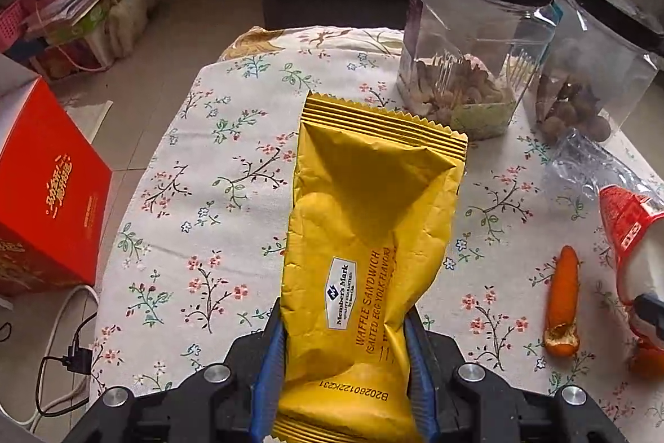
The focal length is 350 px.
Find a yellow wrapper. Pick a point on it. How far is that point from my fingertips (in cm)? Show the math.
Where the fingertips would meet: pixel (343, 314), depth ≈ 13.1 cm
Yellow wrapper: pixel (371, 245), depth ≈ 11.3 cm
Ahead = object depth − fingertip depth = 11.3 − 13.1 = -1.8 cm
Right of the fingertips ≈ 0.9 cm
Down from the fingertips ≈ -2.8 cm
Distance = √(ahead² + right² + down²) = √((-1.8)² + 0.9² + (-2.8)²) = 3.4 cm
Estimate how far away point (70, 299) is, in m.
0.471
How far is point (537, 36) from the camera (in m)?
0.192
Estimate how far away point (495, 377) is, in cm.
7.4
